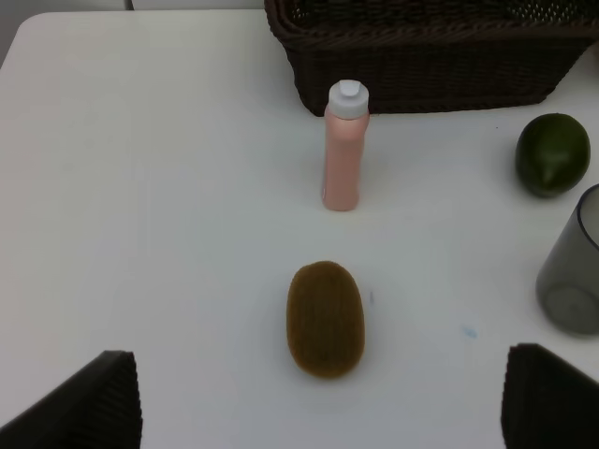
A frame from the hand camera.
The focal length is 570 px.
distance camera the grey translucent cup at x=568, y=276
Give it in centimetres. 36.4
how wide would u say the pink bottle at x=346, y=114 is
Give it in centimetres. 2.7
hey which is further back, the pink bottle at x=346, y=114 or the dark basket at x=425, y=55 dark basket
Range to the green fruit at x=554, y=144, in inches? 17.5
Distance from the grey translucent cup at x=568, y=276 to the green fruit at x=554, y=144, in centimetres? 12.7
